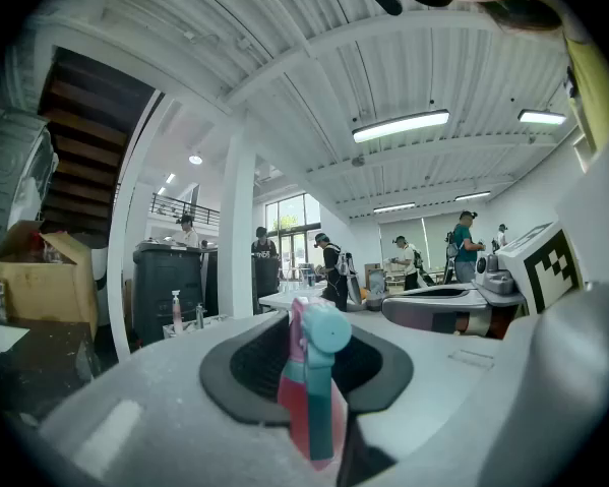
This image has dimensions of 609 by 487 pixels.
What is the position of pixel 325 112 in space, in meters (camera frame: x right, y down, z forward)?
(0.261, -1.541, 1.466)

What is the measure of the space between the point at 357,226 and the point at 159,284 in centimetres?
613.8

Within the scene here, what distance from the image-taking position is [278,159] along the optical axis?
1.970 metres

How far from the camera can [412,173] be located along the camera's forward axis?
2748mm

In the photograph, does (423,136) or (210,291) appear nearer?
(210,291)

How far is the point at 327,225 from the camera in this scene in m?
6.402

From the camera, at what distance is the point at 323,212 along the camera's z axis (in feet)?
21.596

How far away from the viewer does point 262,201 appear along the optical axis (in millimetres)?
7266

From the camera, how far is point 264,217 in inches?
286.77

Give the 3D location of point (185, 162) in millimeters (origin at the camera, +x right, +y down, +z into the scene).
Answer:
(-4461, -3052, 4467)

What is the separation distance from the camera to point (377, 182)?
3.216m

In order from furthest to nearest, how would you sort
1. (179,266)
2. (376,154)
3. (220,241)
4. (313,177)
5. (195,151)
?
1. (195,151)
2. (313,177)
3. (376,154)
4. (220,241)
5. (179,266)

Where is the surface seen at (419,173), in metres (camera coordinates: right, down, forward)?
(2.490, -1.499, 2.710)

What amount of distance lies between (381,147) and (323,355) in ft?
9.248

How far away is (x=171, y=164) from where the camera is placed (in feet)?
13.574

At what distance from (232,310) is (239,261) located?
1.331 ft

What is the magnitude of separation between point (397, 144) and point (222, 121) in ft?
7.985

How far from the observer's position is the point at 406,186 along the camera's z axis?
3362 millimetres

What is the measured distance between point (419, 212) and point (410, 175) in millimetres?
2851

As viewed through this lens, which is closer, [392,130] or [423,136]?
[392,130]

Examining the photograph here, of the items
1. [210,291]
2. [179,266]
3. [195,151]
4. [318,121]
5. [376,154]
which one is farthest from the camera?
[195,151]

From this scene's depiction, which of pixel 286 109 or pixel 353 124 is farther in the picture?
pixel 353 124

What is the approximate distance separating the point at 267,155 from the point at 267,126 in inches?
14.54
